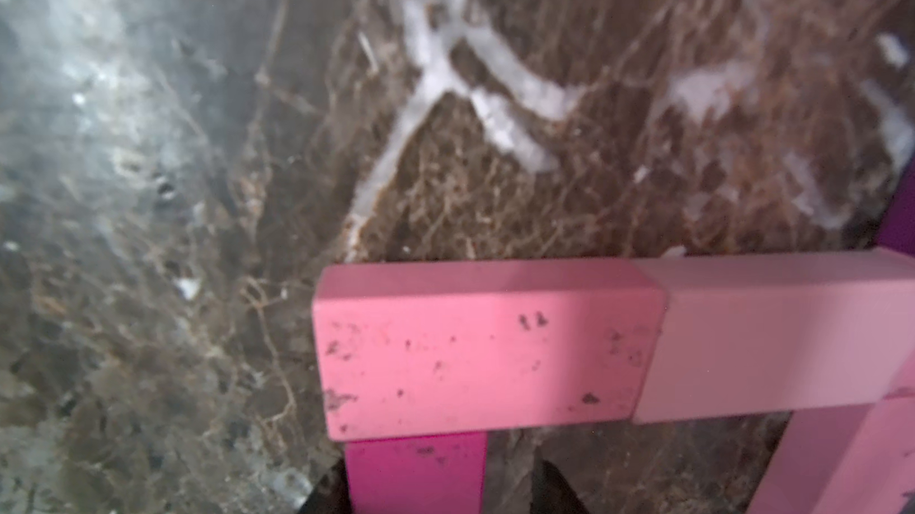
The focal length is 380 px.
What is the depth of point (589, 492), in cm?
11.0
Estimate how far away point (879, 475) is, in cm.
9.7
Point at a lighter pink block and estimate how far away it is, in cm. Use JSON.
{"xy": [788, 339], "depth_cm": 7.4}
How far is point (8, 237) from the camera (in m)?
0.064
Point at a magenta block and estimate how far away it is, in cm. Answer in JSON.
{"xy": [416, 507], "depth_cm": 8.1}
